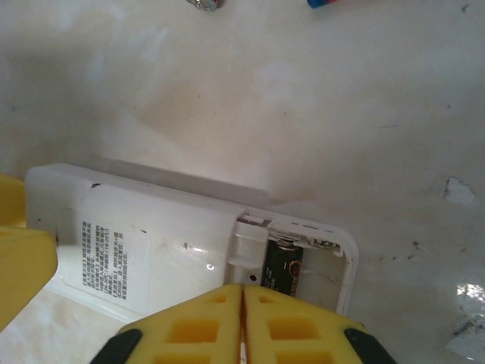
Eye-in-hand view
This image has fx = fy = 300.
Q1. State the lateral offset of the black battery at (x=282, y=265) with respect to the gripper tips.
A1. Just about 11 millimetres right.

